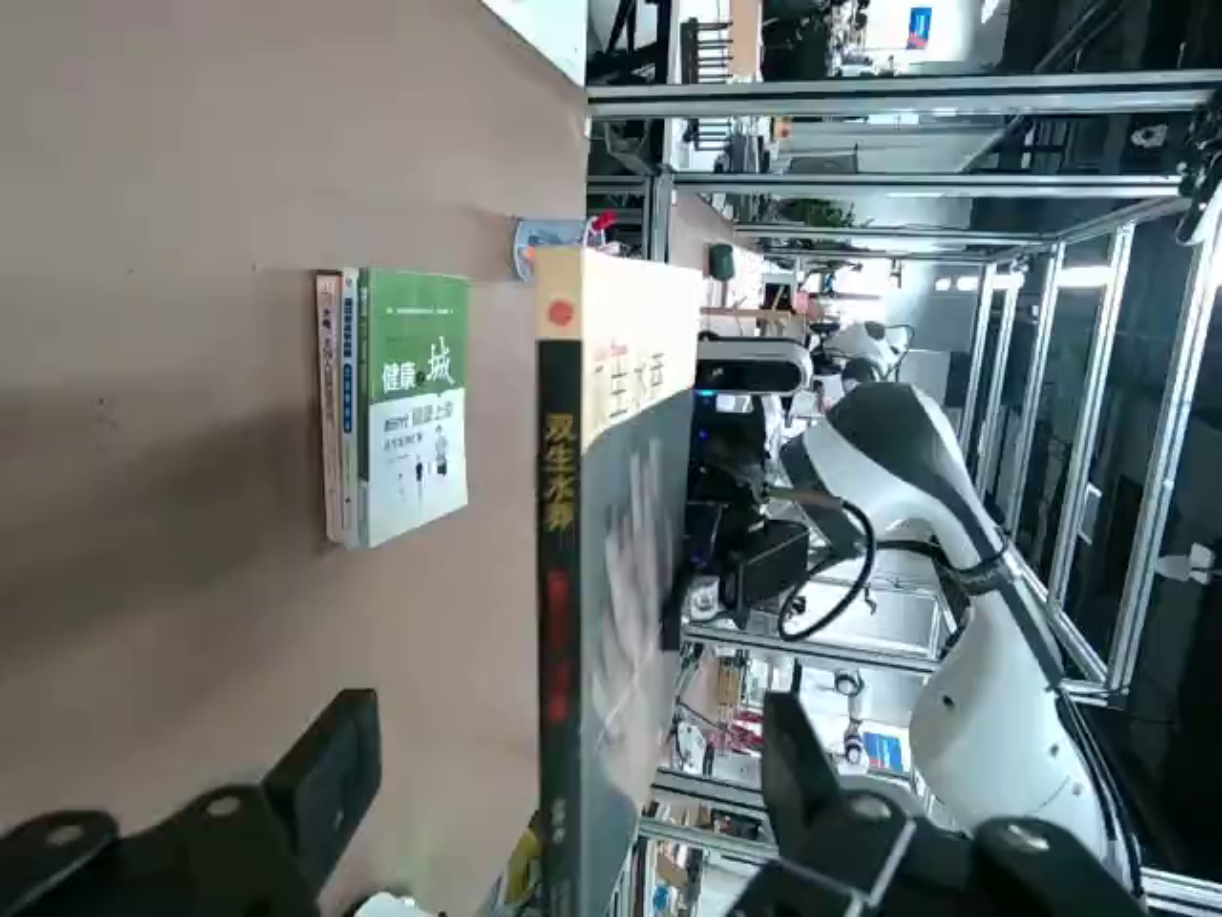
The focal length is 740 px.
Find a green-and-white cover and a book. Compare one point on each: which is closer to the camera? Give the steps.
Green-and-white cover: pixel (413, 314), depth ~ 65.9 cm
Book: pixel (617, 316), depth ~ 18.7 cm
Depths: 18.7 < 65.9
Answer: book
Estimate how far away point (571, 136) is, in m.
1.116
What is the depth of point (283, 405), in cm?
57.9
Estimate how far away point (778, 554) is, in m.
0.416
